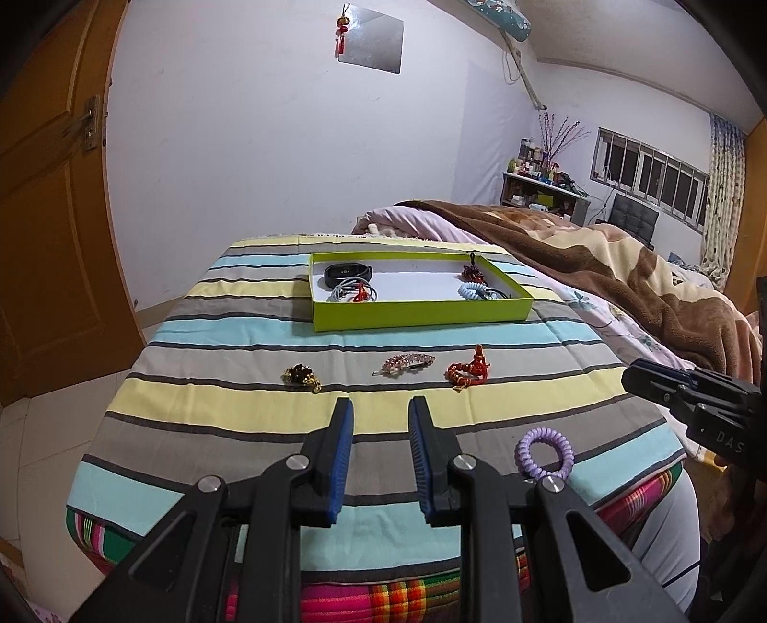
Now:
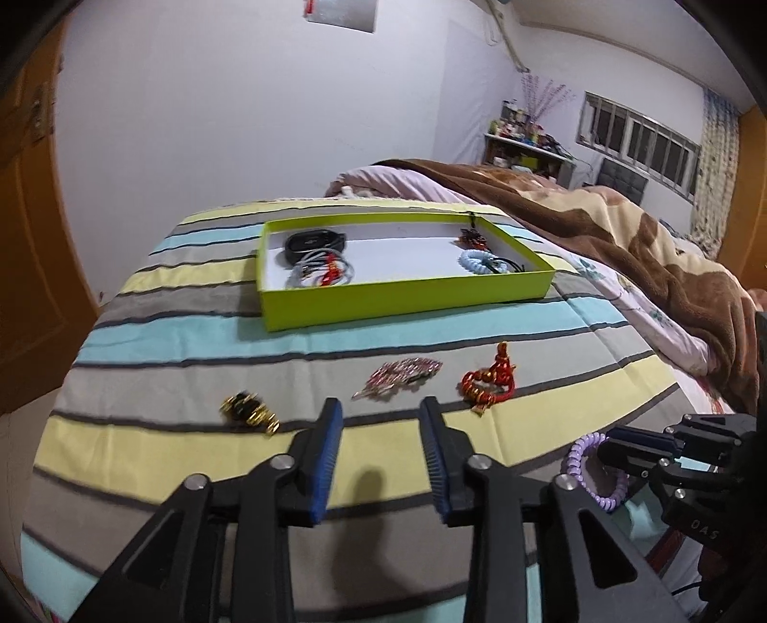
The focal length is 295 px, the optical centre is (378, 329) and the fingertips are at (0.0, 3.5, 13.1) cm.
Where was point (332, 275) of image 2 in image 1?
[362, 297]
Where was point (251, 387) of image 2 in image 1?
[304, 363]
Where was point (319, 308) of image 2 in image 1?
[351, 318]
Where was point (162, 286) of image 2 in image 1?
[227, 295]
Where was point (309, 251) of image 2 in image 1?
[344, 278]
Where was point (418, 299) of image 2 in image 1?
[423, 316]
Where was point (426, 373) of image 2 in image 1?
[423, 363]
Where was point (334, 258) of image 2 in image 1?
[363, 284]
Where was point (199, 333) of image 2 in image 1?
[262, 329]
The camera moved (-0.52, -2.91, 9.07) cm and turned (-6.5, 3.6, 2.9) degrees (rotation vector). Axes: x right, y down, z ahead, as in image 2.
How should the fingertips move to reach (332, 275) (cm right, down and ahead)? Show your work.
Match in image 1: (362, 297)
Lens distortion: too large to triangulate
Depth ≈ 24.8 cm
Right of the camera = (x - centre x) * depth / focal length = (332 - 378) * 24.8 / 295 = -3.9 cm
Down from the camera = (y - centre y) * depth / focal length = (275 - 329) * 24.8 / 295 = -4.5 cm
From the fingertips = (right, down, depth) - fingertips = (-3.9, -4.5, 24.8) - (0.0, 3.5, 13.1) = (-3.9, -8.0, 11.7) cm
Would the fingertips close on that exact spot? no
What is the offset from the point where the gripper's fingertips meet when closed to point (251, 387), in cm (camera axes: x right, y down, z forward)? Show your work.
Match in image 1: (304, 363)
Lens distortion: too large to triangulate
Depth ≈ 16.7 cm
Right of the camera ≈ -7.8 cm
Down from the camera ≈ 3.6 cm
From the fingertips = (right, down, depth) - fingertips = (-7.8, 3.6, 16.7) - (0.0, 3.5, 13.1) = (-7.8, 0.1, 3.6) cm
Would the fingertips close on that exact spot? no
